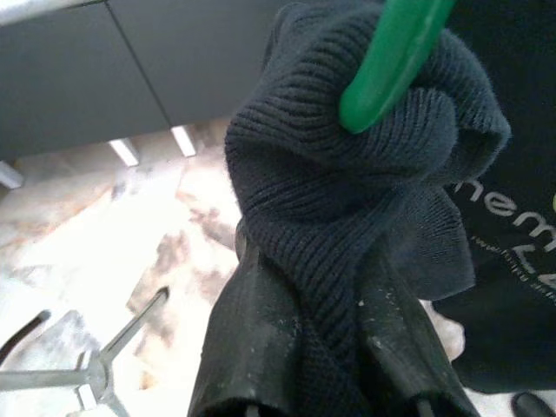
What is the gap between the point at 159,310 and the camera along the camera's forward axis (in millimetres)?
852

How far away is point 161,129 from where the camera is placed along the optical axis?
877mm

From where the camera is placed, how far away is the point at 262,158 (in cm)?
6.5

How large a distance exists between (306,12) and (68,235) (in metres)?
1.11

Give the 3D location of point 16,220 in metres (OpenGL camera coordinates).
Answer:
(-0.789, -0.027, -1.054)

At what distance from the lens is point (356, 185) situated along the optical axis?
0.206ft

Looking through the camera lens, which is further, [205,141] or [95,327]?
[205,141]

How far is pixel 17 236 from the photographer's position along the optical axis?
40.28 inches

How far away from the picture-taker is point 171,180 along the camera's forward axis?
3.443ft

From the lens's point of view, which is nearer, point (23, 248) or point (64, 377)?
point (64, 377)

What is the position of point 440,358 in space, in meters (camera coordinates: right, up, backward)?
(0.026, -0.024, -0.055)

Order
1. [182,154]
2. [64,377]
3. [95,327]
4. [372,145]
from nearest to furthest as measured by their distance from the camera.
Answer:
1. [372,145]
2. [64,377]
3. [95,327]
4. [182,154]

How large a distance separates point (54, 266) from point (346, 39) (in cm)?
111.0

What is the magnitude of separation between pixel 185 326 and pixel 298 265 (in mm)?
836

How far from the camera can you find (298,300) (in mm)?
61

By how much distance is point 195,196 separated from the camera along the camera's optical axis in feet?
3.31

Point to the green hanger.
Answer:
[394,61]

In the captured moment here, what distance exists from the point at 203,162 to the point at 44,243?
51.5cm
